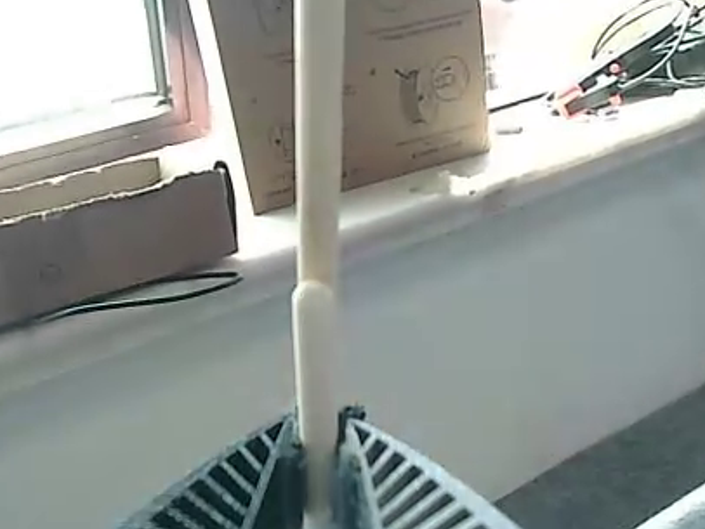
The image puts point x=243, y=486 at a depth of 4.4 inches.
Looking at the low cardboard box at x=40, y=252 and the long sill at x=612, y=111, what sits nearer the lens is the low cardboard box.
The z-distance from the camera to the brown card sheet at x=368, y=52 is 20.0 inches.
Of point x=391, y=137 and point x=702, y=293, the lower depth value goes to point x=391, y=137.
Of point x=254, y=323 and the white wall at x=560, y=295, the shallower in depth is point x=254, y=323.
The difference in camera distance, point x=72, y=160 minus point x=65, y=349, is 13.0 inches.
Measured in 3D, the distance from the low cardboard box at x=40, y=252 to the long sill at x=612, y=111 is 17.5 inches.
Relative to the camera, point x=110, y=380 sits at a depth of 17.1 inches.
